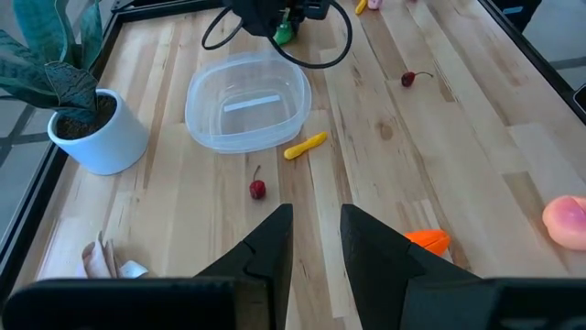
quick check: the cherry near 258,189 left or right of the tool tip Hmm, left.
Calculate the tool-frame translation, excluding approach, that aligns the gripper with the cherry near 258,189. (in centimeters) It's 5.6 cm to the left and 9.4 cm down in the gripper's frame.
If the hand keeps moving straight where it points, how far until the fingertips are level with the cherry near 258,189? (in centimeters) About 23.9 cm.
